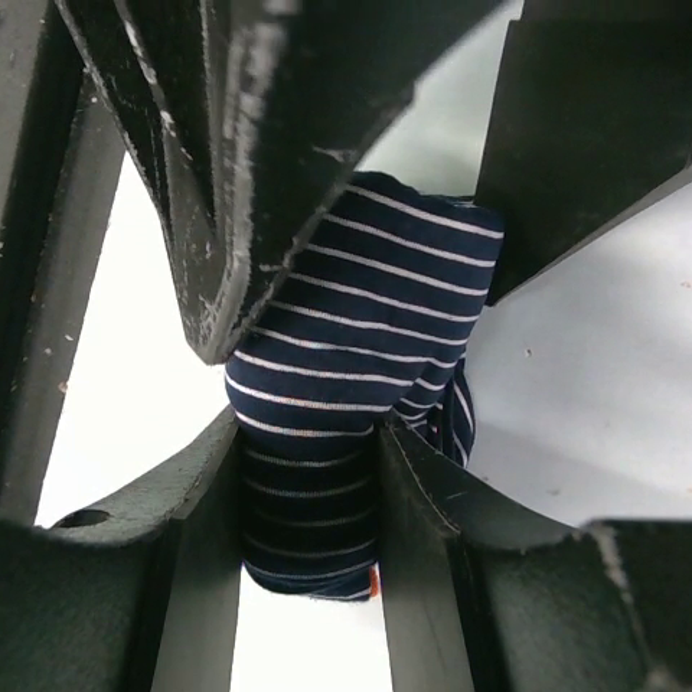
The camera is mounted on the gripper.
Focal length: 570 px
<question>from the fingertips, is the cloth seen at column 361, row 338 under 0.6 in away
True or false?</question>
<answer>false</answer>
